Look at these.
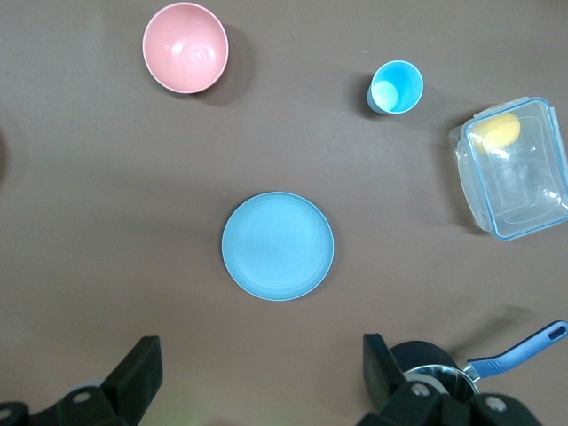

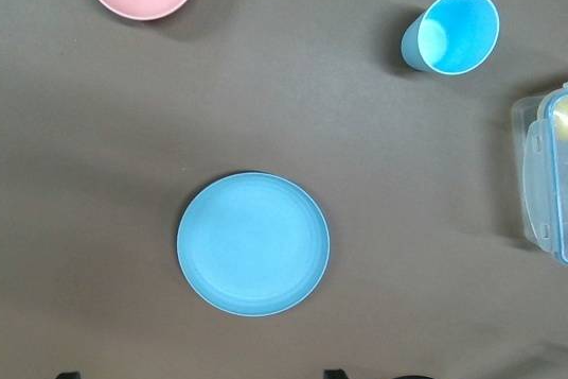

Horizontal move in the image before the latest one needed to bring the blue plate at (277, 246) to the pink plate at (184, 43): left.
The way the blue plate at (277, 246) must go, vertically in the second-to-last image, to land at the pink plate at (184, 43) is up.
